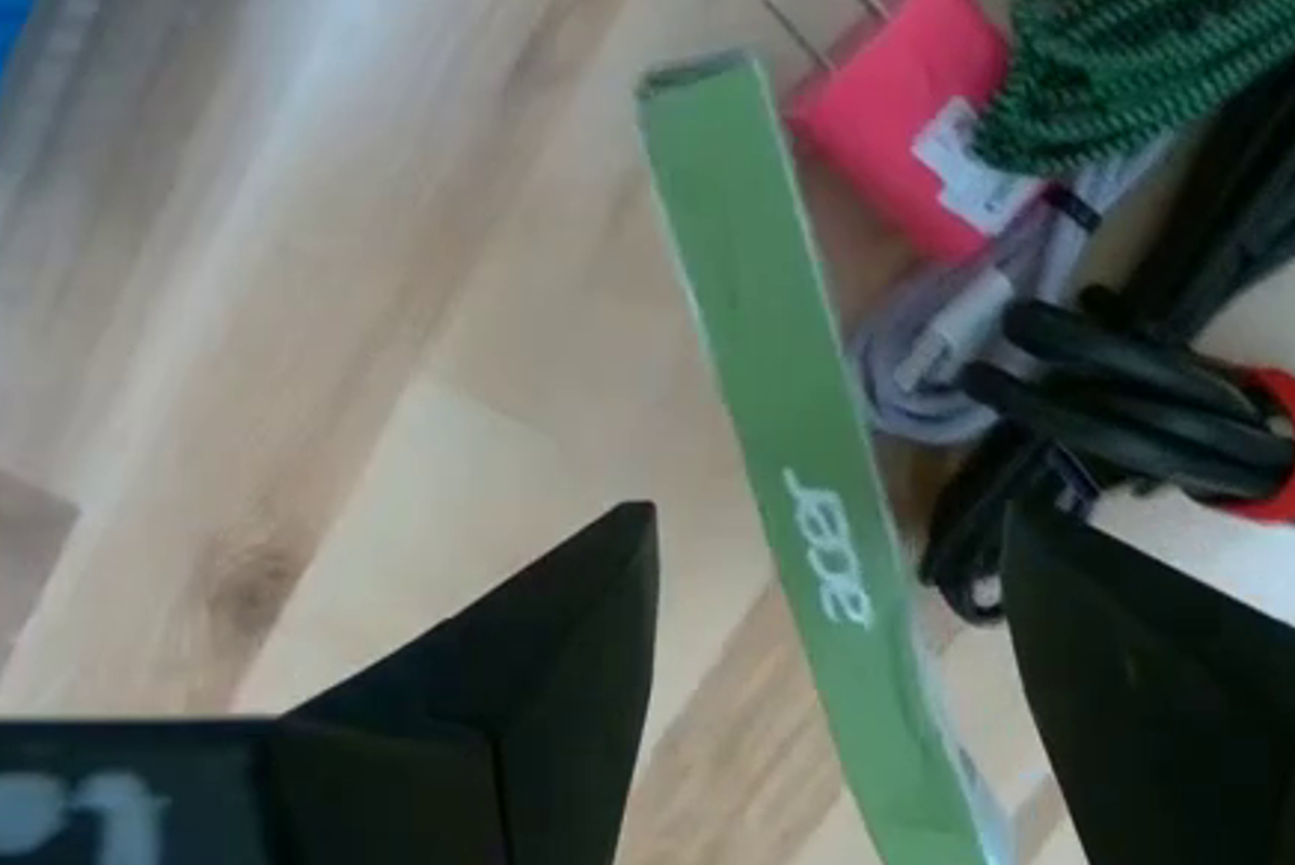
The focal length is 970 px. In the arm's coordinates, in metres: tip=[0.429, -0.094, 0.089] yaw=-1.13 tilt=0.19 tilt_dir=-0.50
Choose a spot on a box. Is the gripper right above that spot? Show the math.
Box: at (815, 477)
Spot straight below the gripper: (827, 522)
Offset right in the image ≈ -0.001 m
Offset up in the image ≈ 0.006 m
Image right, in the arm's axes = (cos(yaw), sin(yaw)) = (cos(-1.13), sin(-1.13)) = (0.427, -0.904)
Image up, in the arm's axes = (-sin(yaw), cos(yaw)) = (0.904, 0.427)
Move = offset right · image right + offset up · image up = -0.001 · (0.427, -0.904) + 0.006 · (0.904, 0.427) = (0.005, 0.003) m
Target = tip + move = (0.429, -0.094) + (0.005, 0.003) = (0.434, -0.091) m
Length of the move = √(0.005² + 0.003²) = 0.006 m
Lined up (within 0.02 m)? 0.006 < 0.02, so yes
